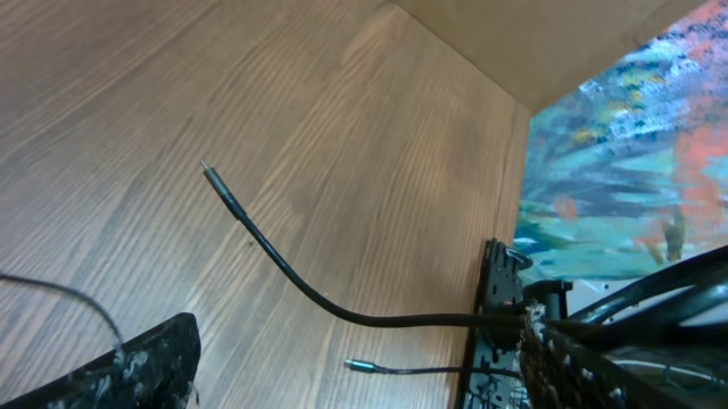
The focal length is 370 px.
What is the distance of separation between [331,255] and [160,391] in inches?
16.35

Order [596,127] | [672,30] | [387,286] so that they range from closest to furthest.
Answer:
[387,286] < [672,30] < [596,127]

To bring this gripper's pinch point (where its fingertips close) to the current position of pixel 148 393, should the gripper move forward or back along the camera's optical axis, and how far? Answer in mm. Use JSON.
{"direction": "back", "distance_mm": 19}

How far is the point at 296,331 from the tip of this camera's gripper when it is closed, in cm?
37.1

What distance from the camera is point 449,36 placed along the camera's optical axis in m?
0.794

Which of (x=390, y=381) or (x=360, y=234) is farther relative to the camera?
(x=360, y=234)

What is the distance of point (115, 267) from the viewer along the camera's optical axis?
378mm

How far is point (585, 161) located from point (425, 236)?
2.047 feet

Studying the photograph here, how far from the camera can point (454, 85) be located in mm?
764

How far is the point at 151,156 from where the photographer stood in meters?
0.435

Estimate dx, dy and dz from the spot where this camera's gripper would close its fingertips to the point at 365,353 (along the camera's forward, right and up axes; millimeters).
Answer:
(372, 2, -155)

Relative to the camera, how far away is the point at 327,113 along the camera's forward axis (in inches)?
22.93

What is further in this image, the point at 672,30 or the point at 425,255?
the point at 672,30

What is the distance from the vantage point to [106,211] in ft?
1.286

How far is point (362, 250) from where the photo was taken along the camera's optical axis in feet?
1.705

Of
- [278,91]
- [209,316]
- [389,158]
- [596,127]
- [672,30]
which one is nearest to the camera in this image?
[209,316]

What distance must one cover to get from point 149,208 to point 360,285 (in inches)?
10.69

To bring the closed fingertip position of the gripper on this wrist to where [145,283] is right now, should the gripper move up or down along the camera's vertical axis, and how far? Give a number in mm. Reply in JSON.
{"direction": "down", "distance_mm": 49}

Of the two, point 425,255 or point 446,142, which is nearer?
point 425,255

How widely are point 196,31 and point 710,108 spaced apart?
0.977 metres

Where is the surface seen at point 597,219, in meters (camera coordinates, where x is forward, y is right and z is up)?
(1.099, 0.697, -0.044)

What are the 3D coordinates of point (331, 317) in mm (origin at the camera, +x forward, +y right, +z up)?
(464, -42, -141)

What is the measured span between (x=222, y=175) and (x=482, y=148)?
498mm

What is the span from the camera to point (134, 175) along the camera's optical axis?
0.418m

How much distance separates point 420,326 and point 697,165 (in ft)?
2.699

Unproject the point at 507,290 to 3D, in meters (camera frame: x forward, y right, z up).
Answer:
(0.584, 0.226, -0.135)

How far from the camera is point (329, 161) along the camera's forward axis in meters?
0.549
